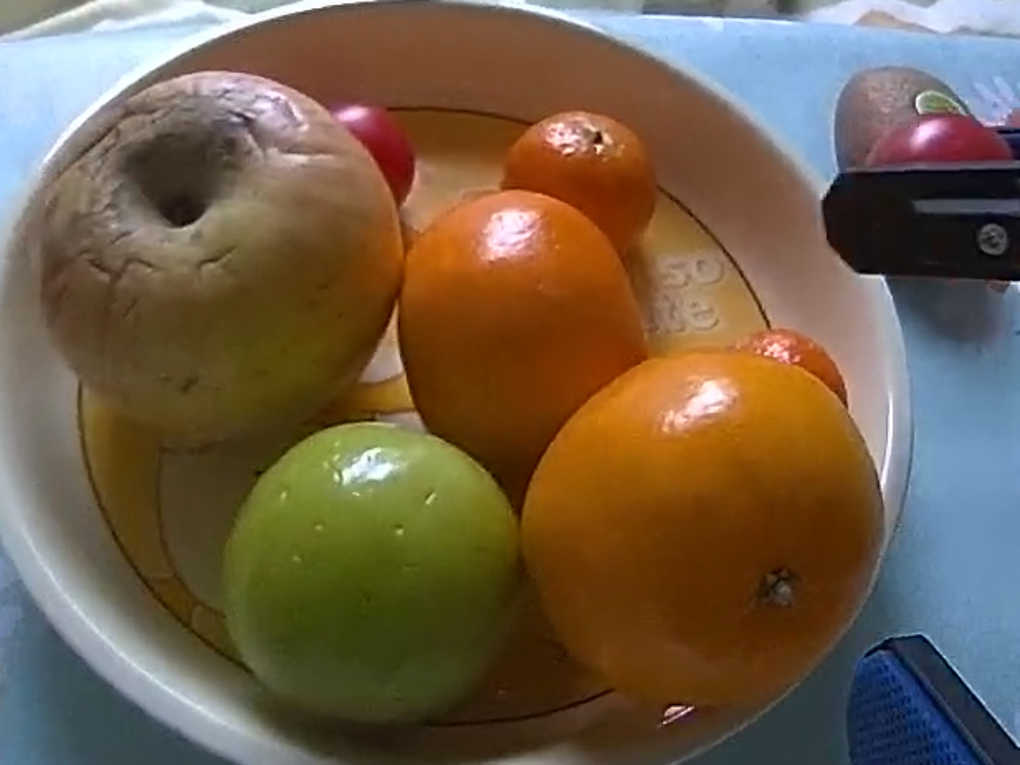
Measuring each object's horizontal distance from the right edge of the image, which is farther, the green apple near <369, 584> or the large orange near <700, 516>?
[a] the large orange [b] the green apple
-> [b]
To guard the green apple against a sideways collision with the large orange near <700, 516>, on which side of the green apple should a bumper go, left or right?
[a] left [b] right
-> [b]
